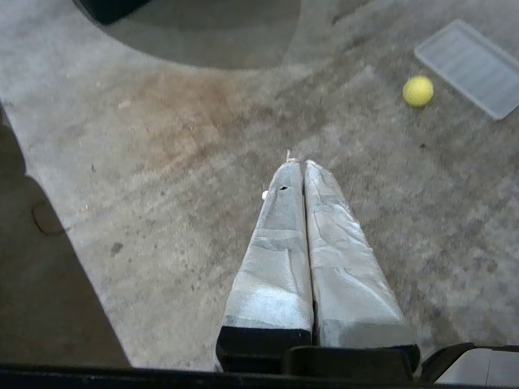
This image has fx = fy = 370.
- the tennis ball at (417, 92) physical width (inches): 2.5
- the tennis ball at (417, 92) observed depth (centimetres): 80.1
